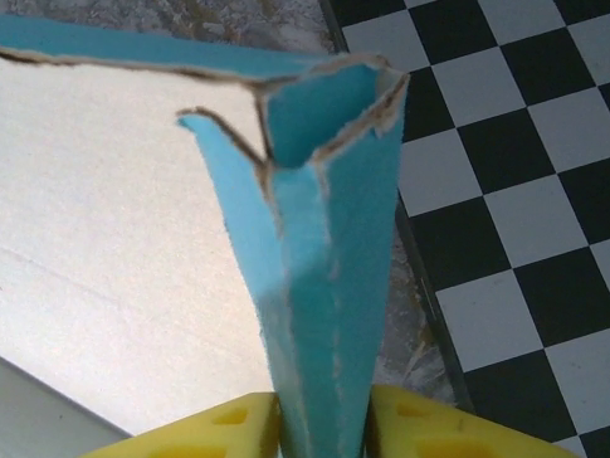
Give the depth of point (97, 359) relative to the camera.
About 16.2 cm.
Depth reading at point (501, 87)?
Close to 26.2 cm.
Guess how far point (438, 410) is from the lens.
7.9 cm.
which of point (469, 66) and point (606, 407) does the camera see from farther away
Point (469, 66) is farther.
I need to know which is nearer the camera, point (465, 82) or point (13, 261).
Closer: point (13, 261)
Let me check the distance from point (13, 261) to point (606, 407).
It comes to 24.8 cm.
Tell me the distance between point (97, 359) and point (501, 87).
approx 23.4 cm
